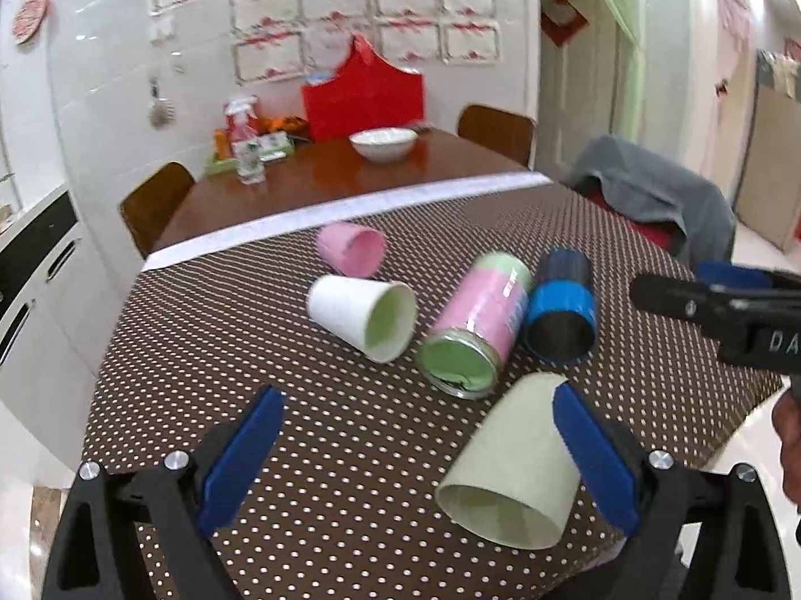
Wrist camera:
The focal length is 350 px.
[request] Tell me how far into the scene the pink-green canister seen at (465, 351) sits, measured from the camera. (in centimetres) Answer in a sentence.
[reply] The camera is separated from the pink-green canister seen at (465, 351) by 26.3 cm.
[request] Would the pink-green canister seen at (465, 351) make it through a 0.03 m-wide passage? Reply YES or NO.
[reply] NO
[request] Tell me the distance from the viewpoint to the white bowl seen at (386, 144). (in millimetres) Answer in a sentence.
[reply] In this image, the depth of the white bowl seen at (386, 144) is roughly 788 mm.
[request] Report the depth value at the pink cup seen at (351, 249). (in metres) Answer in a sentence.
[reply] The camera sees the pink cup seen at (351, 249) at a depth of 0.420 m.
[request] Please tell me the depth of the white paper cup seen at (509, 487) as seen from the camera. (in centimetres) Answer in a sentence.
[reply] The white paper cup seen at (509, 487) lies at roughly 15.0 cm from the camera.
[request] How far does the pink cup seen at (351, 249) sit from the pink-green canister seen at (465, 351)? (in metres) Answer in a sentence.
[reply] As the crow flies, the pink-green canister seen at (465, 351) to the pink cup seen at (351, 249) is 0.218 m.
